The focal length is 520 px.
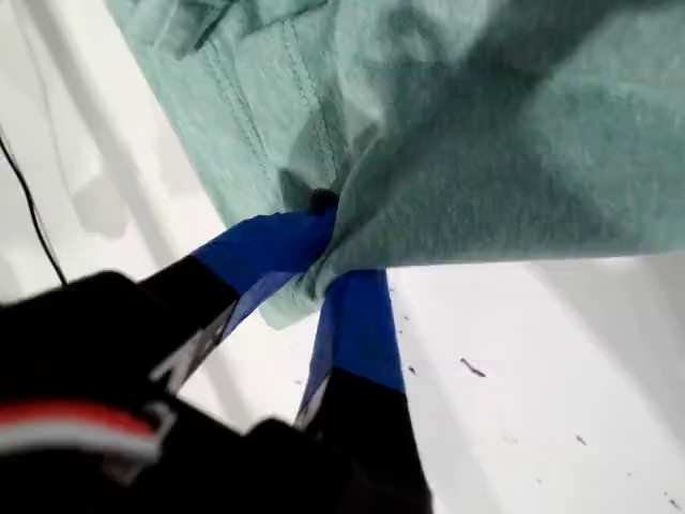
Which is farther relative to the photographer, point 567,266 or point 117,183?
point 117,183

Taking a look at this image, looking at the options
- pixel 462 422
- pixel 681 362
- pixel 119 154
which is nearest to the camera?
pixel 681 362

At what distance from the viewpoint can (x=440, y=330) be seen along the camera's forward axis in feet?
0.789

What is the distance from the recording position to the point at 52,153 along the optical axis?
412 mm

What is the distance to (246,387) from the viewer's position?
1.184 feet

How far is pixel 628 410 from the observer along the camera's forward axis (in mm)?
198

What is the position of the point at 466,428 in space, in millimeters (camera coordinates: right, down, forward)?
(61, 82, 251)

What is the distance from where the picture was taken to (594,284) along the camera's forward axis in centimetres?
18.9

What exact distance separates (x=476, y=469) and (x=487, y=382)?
0.054 metres

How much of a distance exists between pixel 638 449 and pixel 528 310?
66mm

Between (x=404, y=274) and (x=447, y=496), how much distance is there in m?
0.127

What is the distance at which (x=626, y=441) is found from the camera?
8.05 inches

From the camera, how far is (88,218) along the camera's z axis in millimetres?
425

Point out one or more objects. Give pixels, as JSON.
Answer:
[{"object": "tshirt", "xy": [483, 139]}]

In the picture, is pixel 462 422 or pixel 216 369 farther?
pixel 216 369

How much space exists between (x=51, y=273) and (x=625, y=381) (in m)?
0.510

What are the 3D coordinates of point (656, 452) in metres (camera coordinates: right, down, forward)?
(0.120, 0.074, 0.200)

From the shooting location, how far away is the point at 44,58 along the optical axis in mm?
366
